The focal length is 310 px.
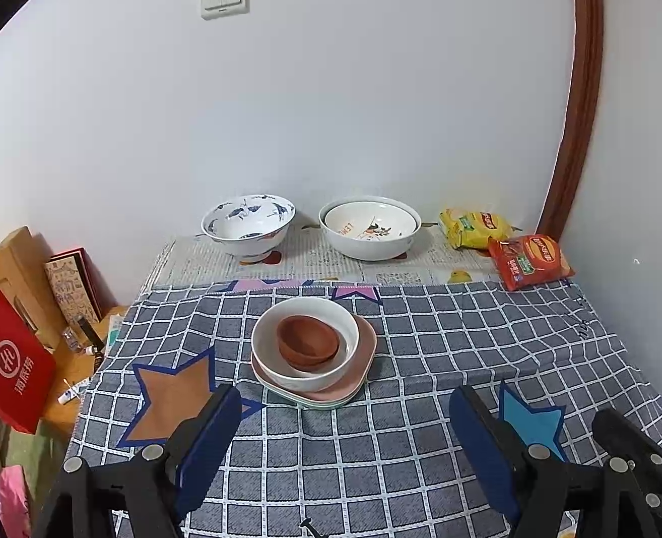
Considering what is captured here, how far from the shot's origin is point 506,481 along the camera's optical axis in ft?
0.191

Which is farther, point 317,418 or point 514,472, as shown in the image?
point 317,418

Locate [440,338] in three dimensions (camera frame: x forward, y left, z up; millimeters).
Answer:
(431, -162, -100)

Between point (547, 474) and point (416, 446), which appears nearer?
point (547, 474)

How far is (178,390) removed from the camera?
338mm

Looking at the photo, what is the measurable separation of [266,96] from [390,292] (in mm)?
450

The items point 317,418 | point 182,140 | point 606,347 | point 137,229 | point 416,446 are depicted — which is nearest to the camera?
point 416,446

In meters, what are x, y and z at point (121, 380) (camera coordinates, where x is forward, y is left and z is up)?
(0.336, 0.292, -0.143)

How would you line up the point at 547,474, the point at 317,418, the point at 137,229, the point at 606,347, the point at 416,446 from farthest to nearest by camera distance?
the point at 137,229 > the point at 606,347 > the point at 317,418 > the point at 416,446 > the point at 547,474

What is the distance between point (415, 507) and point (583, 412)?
0.287m

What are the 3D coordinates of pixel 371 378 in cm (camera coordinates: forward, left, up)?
(37.5, -5.1, -13.9)

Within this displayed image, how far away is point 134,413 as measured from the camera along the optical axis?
0.305 metres

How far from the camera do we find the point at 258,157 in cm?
61.2

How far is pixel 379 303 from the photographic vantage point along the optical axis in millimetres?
488

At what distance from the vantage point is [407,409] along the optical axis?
1.110 ft

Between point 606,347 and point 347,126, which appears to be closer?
point 606,347

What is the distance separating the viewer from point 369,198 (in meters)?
0.670

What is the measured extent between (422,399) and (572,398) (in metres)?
0.239

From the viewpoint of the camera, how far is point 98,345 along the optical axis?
613 millimetres

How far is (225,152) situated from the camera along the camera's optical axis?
0.597 m

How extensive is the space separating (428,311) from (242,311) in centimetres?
29.3

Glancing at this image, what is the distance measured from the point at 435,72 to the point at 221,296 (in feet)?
1.980

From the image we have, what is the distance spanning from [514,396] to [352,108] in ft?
1.921
